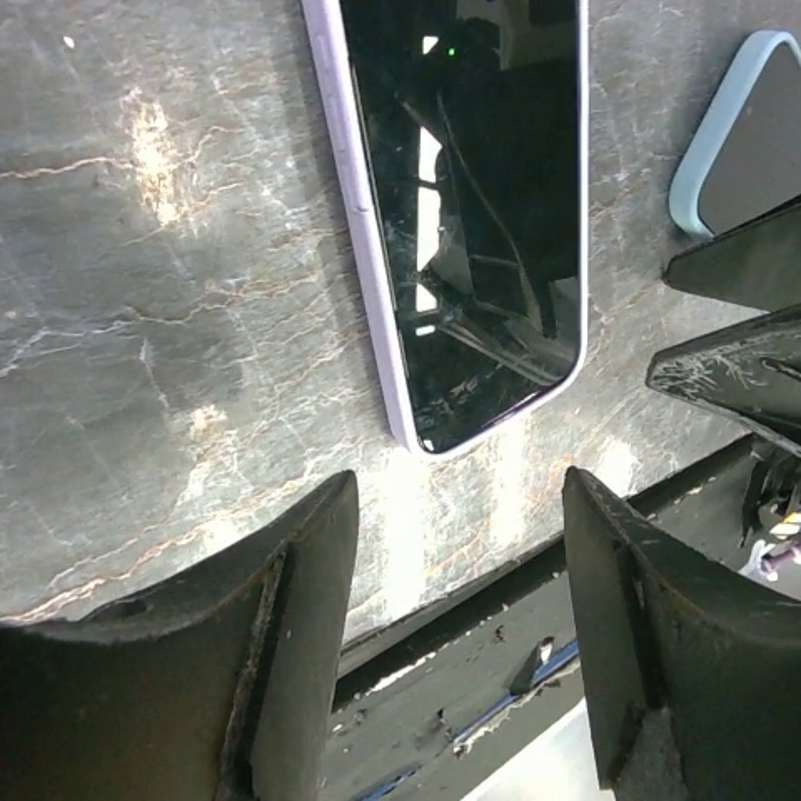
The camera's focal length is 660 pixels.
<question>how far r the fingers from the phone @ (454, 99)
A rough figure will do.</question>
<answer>around 90 mm</answer>
